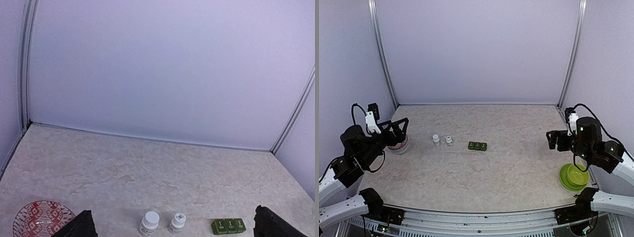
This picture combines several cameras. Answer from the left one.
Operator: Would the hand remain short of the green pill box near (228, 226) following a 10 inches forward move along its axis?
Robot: No.
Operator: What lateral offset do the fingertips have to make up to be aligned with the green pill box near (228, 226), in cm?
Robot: right 13.8
